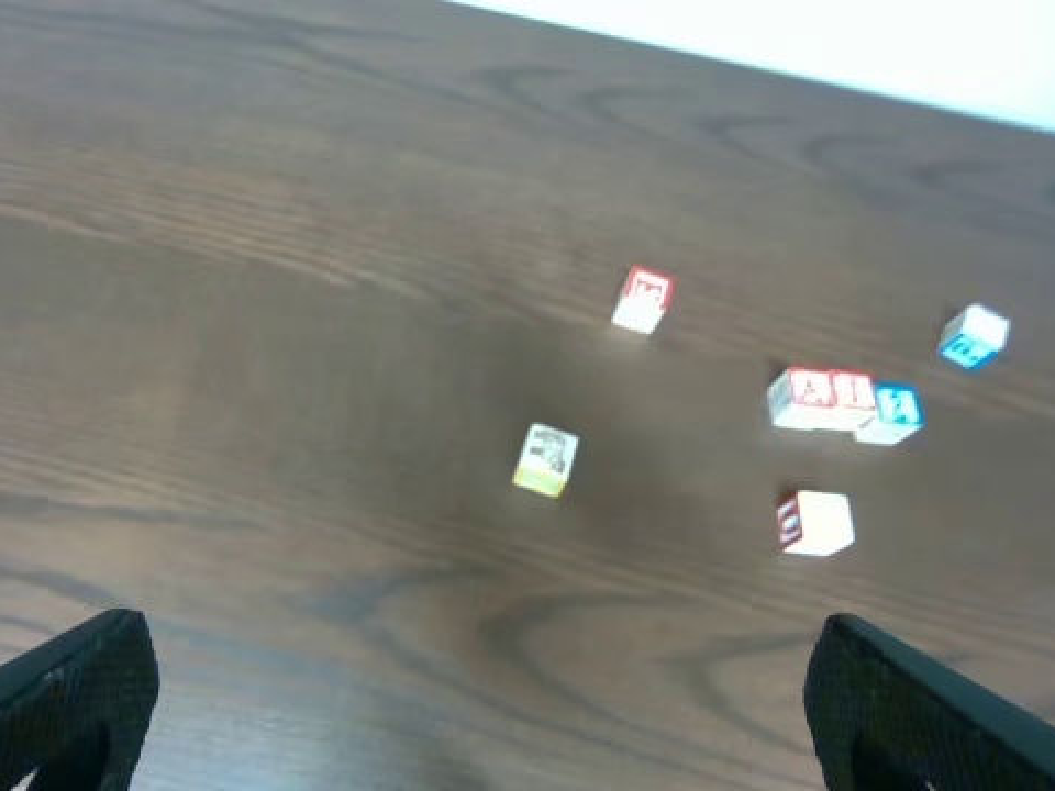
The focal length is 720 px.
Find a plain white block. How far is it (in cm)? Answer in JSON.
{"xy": [814, 515], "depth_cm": 43.4}
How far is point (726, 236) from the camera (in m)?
0.574
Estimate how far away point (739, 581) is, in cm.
44.0
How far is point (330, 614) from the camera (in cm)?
40.1
